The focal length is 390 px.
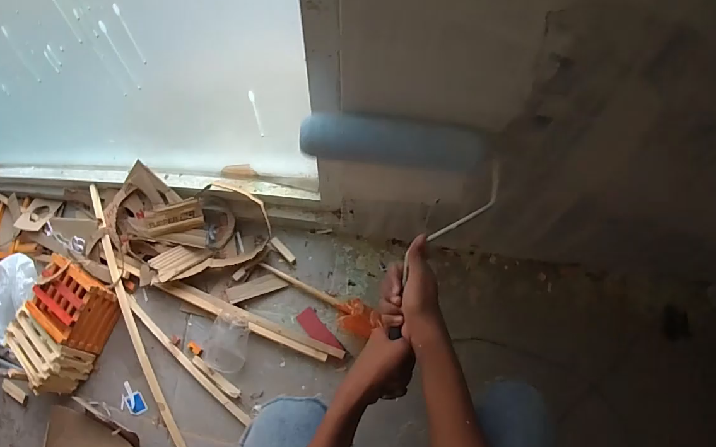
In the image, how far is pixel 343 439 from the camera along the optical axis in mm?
386

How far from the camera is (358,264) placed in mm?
859

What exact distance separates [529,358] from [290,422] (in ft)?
1.99

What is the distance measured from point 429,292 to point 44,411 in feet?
3.19

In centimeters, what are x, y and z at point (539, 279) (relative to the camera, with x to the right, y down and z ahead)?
(44.2, 12.9, 86.0)

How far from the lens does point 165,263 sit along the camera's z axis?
78.3cm

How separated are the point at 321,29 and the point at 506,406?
48.4 cm

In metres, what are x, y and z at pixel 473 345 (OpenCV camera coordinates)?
(0.259, 0.265, 0.799)

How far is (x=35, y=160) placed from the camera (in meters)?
0.80

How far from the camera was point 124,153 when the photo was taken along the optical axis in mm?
772

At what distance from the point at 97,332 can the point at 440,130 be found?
2.661ft

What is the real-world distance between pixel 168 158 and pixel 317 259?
1.343 ft

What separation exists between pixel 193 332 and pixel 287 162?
0.43 meters

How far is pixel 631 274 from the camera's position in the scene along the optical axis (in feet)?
2.78

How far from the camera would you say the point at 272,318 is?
0.80 metres

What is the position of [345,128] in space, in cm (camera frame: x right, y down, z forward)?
(-1.5, -11.7, 46.9)

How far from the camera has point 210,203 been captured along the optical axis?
0.87 metres

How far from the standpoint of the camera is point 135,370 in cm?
74.0
